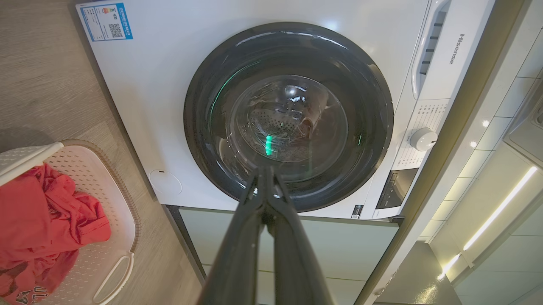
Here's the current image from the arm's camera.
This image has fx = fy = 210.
Find the real distance, not the image one, between the spot at <417, 70> and the spot at <449, 83>.
A. 0.020 m
B. 0.011 m
C. 0.075 m
D. 0.039 m
C
Please tell me the depth of the spot at <120, 247> as seen from the camera.
A. 0.209 m
B. 0.447 m
C. 0.306 m
D. 0.655 m
B
If I'm looking through this camera, how far away is the spot at <417, 70>?
A. 0.686 m
B. 1.189 m
C. 0.395 m
C
Say which is more distant from the camera: the spot at <193, 154> or the spot at <357, 284>.
A. the spot at <193, 154>
B. the spot at <357, 284>
B
How much greater is the camera distance to the spot at <380, 203> than to the spot at <101, 199>?
A. 0.170 m
B. 0.254 m
A
Give me the direct distance from the spot at <380, 203> to the spot at <193, 154>.
A. 0.949 m
B. 0.542 m
B
What distance separates the spot at <449, 83> from the camera?
A. 0.720 m
B. 0.402 m
B
